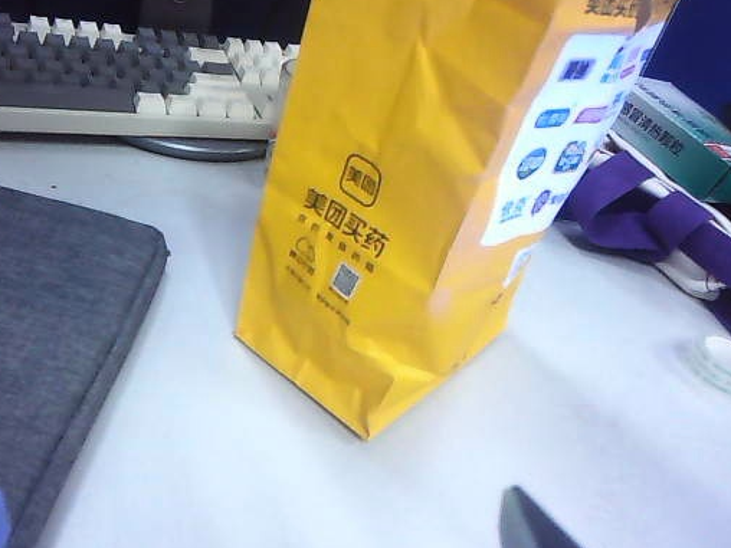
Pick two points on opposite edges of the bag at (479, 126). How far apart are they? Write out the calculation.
Real size ≈ 13.1 cm
Endpoints: (303, 33), (578, 178)
Size in the image = √((578 − 303)² + (178 − 33)²) = 311 px
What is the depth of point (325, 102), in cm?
27.0
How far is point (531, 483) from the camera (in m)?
0.31
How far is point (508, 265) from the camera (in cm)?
28.7
